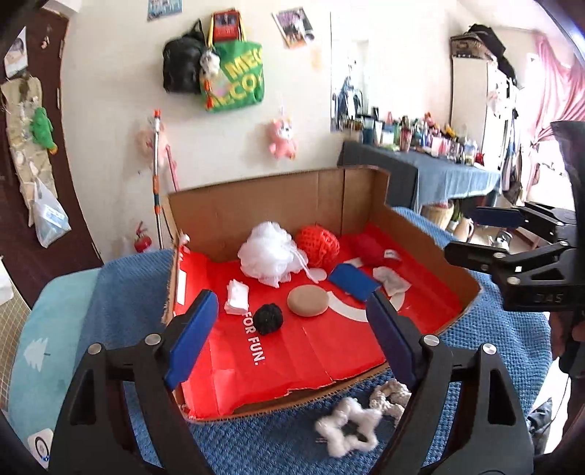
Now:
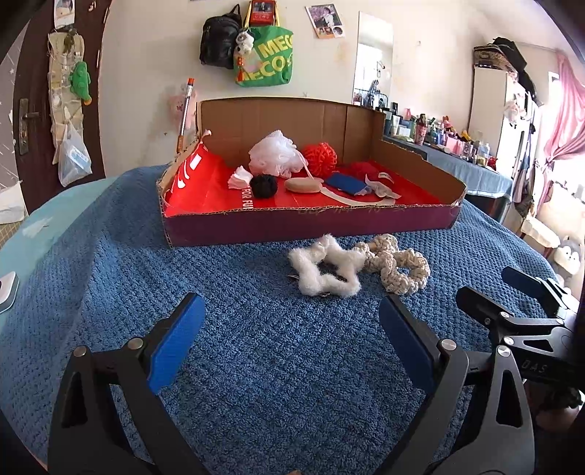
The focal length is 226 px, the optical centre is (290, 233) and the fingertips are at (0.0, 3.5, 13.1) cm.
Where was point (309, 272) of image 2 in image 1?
[336, 443]
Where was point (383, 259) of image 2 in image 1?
[397, 410]
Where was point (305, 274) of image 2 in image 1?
[333, 445]
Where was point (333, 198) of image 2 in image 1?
[342, 314]
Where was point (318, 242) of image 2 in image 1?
[340, 409]
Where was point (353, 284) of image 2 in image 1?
[372, 443]
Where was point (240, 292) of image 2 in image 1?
[282, 463]
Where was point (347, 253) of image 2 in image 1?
[366, 414]
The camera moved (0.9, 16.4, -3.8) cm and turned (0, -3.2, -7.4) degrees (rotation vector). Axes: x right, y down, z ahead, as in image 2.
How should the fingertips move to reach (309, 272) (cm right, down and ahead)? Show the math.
Match in image 1: (336, 443)
Lens distortion: too large to triangulate
Estimated depth ~ 17.1 cm
Right of the camera = (x - centre x) * depth / focal length = (309 - 290) * 17.1 / 226 = 1.4 cm
Down from the camera = (y - centre y) * depth / focal length = (272 - 233) * 17.1 / 226 = 3.0 cm
From the fingertips = (right, down, depth) - fingertips = (1.4, 3.0, 17.1) - (0.0, 3.5, 13.1) = (1.4, -0.5, 4.0) cm
If I closed now, would that point be between the fingertips? no
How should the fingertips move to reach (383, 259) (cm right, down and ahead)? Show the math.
Match in image 1: (397, 410)
Lens distortion: too large to triangulate
Estimated depth ~ 17.7 cm
Right of the camera ~ 7.8 cm
Down from the camera ~ 2.2 cm
From the fingertips = (right, down, depth) - fingertips = (7.8, 2.2, 17.7) - (0.0, 3.5, 13.1) = (7.8, -1.3, 4.6) cm
If I closed now, would that point be between the fingertips? no
